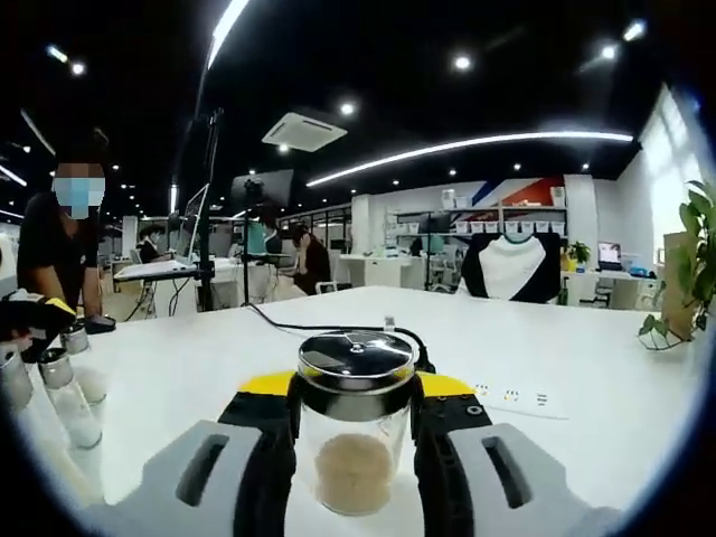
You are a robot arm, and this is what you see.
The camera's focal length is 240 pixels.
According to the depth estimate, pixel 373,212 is 5.91m from the camera.
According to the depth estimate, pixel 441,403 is 0.08m from the camera.
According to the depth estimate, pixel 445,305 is 0.68m from the camera.
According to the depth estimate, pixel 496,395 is 0.21m from the camera.
